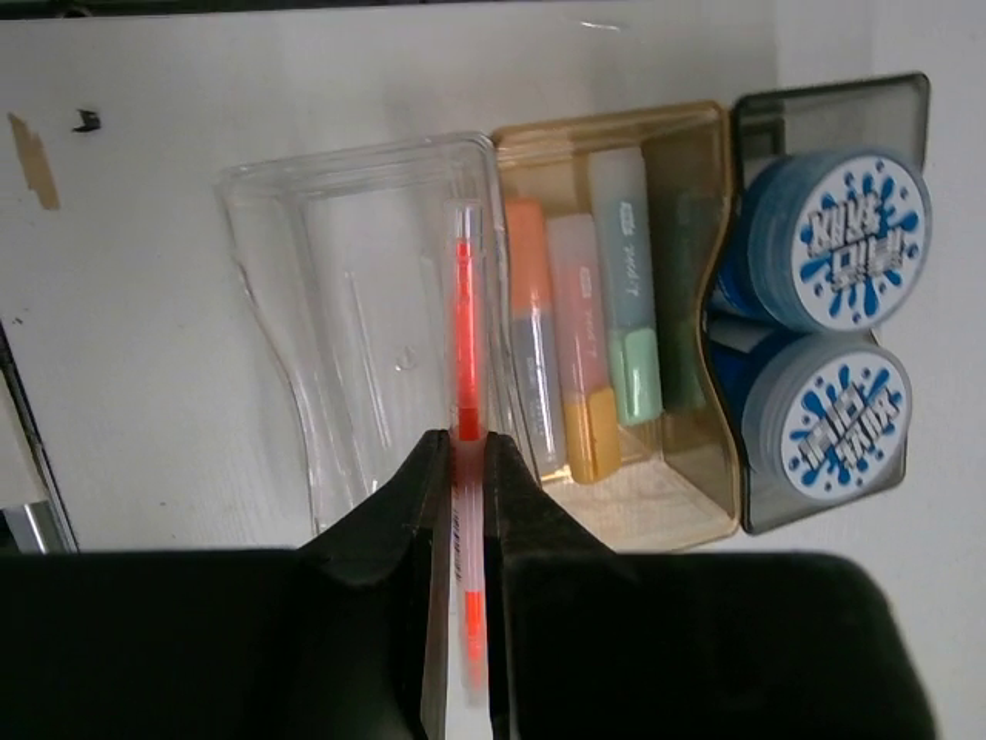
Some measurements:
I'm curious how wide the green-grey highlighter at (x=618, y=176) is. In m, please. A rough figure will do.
0.02 m
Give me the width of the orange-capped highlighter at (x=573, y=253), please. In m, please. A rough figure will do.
0.02 m
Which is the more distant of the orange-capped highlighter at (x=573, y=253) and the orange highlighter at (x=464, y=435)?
the orange-capped highlighter
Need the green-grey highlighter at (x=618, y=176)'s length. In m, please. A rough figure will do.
0.11 m
